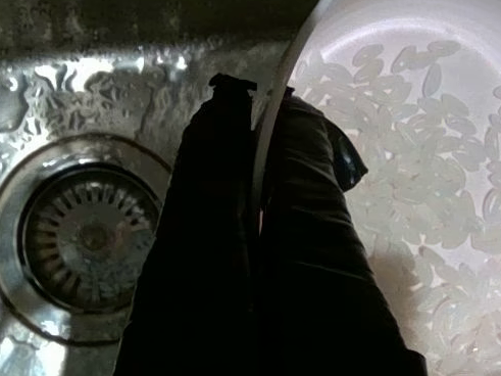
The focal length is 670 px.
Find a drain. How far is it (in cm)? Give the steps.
Location: (74, 205)
Endpoints: (37, 331), (100, 135)
Size in pixels = √((100 - 37)² + (331 - 135)²) = 206 px
Physical size ≈ 11.6 cm
Depth = focal length · physical size / size in pixels = 670 · 11.6 / 206 = 37.7 cm
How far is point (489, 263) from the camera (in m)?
0.18
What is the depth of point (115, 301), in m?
0.38
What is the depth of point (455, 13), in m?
0.17
